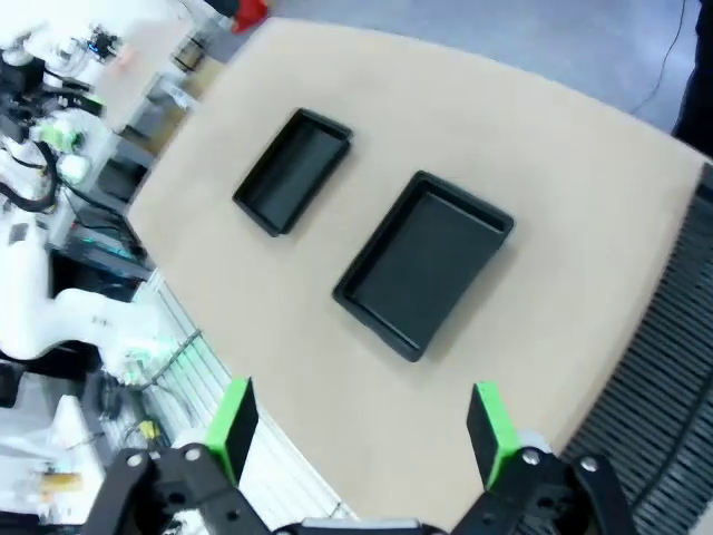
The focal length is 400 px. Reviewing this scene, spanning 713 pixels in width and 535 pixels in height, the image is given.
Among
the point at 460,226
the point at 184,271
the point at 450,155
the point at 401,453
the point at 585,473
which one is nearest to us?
the point at 585,473

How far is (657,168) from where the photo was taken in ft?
1.18

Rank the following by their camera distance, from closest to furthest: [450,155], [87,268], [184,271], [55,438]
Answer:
[450,155] → [184,271] → [55,438] → [87,268]

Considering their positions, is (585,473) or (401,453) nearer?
(585,473)

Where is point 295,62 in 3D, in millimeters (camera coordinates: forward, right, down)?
(703, -120, -426)

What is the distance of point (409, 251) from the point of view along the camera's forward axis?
1.572ft

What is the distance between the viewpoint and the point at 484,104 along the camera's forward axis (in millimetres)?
491

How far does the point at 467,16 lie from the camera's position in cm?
169.5

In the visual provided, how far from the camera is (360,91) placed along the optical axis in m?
0.60

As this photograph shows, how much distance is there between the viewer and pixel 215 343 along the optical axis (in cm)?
58.7

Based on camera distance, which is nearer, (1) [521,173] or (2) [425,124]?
(1) [521,173]

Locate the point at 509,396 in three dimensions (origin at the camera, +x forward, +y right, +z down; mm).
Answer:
(382, 160, 123)

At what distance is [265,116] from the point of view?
27.09 inches

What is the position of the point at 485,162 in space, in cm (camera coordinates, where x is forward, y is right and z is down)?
(46.7, 16.1, -14.6)

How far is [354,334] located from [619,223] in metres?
0.34

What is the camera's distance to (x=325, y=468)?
1.472 feet

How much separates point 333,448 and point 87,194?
1.70 metres

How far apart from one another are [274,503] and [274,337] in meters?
0.33

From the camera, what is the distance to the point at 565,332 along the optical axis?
0.37m

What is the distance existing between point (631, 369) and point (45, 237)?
2.21m

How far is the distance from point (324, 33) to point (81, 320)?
2.526 ft

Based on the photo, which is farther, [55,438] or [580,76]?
[580,76]

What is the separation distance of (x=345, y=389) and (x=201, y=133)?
0.63 metres
